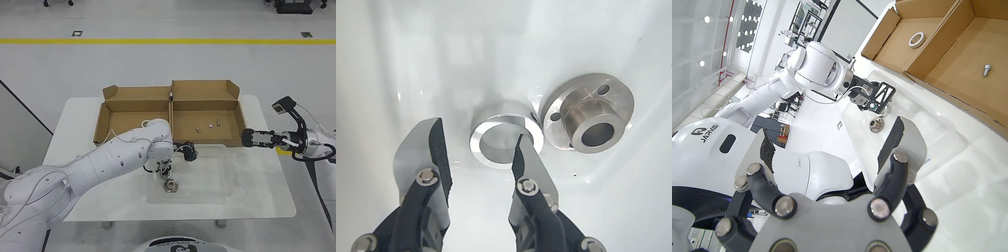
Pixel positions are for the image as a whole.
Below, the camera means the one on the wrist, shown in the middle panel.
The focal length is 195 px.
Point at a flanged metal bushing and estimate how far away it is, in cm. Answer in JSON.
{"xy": [588, 116], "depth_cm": 10.5}
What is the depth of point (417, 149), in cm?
10.2
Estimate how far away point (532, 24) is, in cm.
9.7
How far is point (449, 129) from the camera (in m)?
0.14
